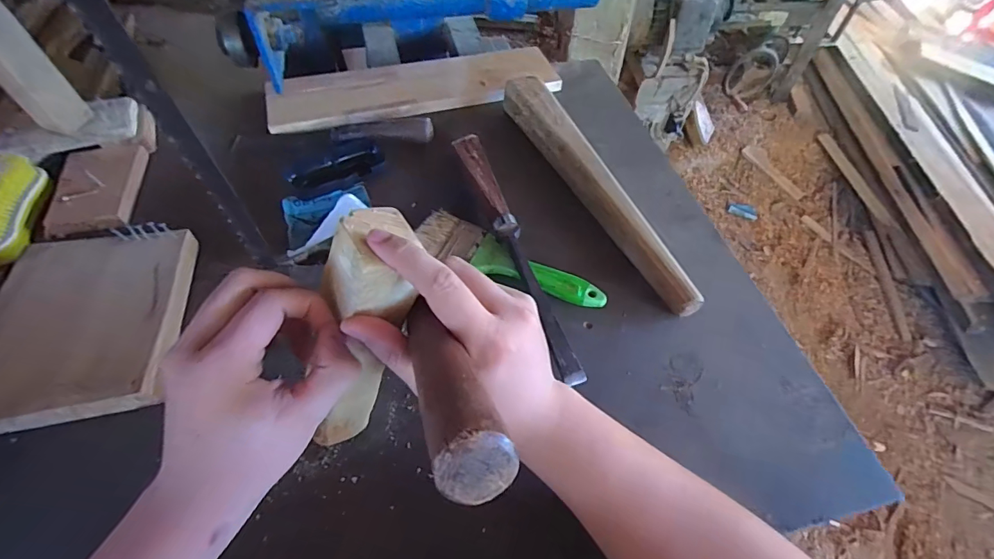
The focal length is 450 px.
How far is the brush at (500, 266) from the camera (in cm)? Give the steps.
Edge pixels: (420, 224), (598, 308)
Actual size across the line of sight ≈ 19.6 cm
Size in pixels = √((598 - 420)² + (308 - 224)²) = 197 px
Depth = focal length × actual size / size in pixels = 450 × 19.6 / 197 = 44.8 cm
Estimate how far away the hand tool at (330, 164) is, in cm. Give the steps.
Edge pixels: (287, 178), (383, 155)
Actual size across the line of sight ≈ 11.3 cm
Size in pixels = √((383 - 287)² + (178 - 155)²) = 99 px
Depth = focal length × actual size / size in pixels = 450 × 11.3 / 99 = 51.4 cm
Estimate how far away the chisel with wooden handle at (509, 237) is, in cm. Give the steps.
Edge pixels: (463, 137), (578, 385)
Actual size across the line of sight ≈ 27.9 cm
Size in pixels = √((578 - 463)² + (385 - 137)²) = 273 px
Depth = focal length × actual size / size in pixels = 450 × 27.9 / 273 = 46.0 cm
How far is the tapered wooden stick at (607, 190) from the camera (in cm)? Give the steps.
Edge pixels: (509, 80), (700, 309)
Actual size across the line of sight ≈ 33.2 cm
Size in pixels = √((700 - 509)² + (309 - 80)²) = 298 px
Depth = focal length × actual size / size in pixels = 450 × 33.2 / 298 = 50.1 cm
